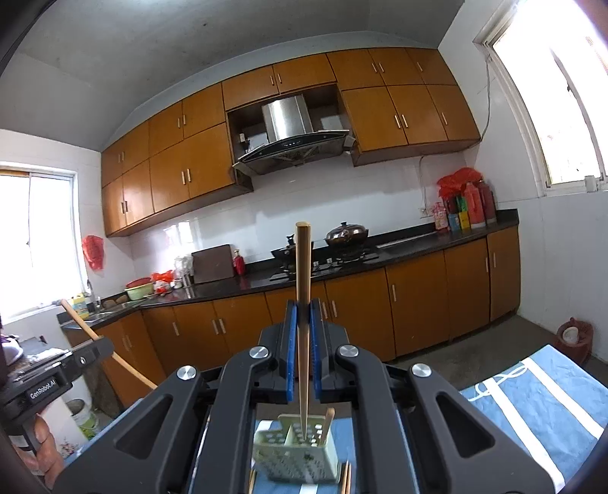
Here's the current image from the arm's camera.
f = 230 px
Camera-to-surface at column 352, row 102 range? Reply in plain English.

That's 147 cm.

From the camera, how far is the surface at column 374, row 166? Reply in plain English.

185 cm from the camera.

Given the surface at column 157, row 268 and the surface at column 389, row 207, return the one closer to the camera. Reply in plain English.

The surface at column 389, row 207, it seems.

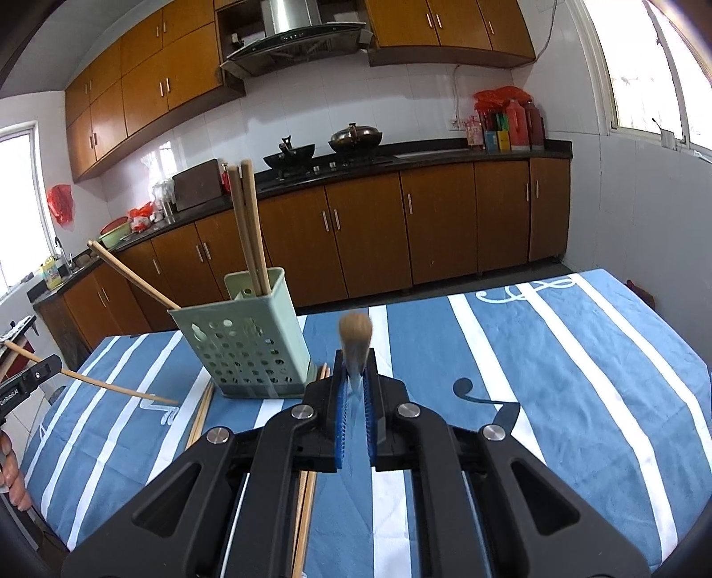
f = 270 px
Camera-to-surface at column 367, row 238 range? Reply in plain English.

That's 143 cm.

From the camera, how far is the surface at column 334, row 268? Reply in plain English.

151 cm from the camera.

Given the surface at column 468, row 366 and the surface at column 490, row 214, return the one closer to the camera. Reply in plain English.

The surface at column 468, row 366, it seems.

